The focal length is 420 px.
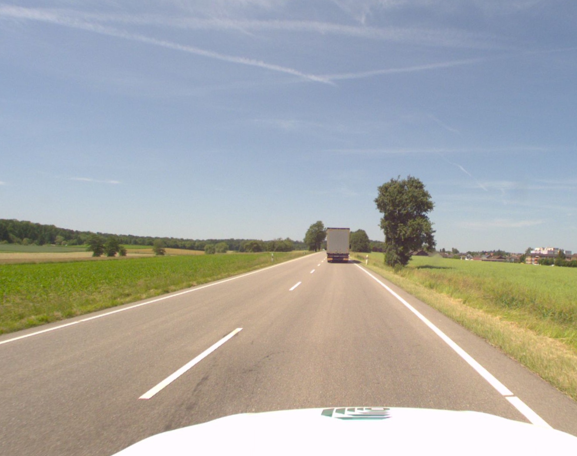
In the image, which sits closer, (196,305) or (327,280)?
(196,305)

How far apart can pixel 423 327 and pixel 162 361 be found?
4.66 metres

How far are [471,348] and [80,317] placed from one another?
905cm

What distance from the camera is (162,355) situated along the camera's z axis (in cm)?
662

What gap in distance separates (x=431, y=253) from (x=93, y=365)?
40.0m

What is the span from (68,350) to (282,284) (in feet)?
40.6

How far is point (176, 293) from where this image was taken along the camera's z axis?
1625 cm

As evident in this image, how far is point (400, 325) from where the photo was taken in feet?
26.6

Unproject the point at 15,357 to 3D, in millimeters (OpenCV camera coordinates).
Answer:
(-3989, 1922, 6920)

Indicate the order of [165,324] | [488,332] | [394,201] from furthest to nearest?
[394,201]
[165,324]
[488,332]

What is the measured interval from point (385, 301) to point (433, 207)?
34.0 m

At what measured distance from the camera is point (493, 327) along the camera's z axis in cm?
742

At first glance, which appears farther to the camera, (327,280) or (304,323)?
(327,280)

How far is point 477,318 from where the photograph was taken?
8.34 metres

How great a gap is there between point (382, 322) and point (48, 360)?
5.80 meters

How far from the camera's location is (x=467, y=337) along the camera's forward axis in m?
6.71

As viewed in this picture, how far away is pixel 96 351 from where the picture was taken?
710cm

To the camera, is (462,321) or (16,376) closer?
(16,376)

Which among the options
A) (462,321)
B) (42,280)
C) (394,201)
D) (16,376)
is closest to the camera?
(16,376)

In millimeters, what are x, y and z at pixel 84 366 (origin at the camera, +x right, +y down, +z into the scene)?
(-2702, 1865, 6133)

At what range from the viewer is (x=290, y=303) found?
1228 centimetres

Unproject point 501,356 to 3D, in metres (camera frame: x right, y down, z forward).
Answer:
(2.92, 1.72, 5.32)

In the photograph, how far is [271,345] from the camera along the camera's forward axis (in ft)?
22.7
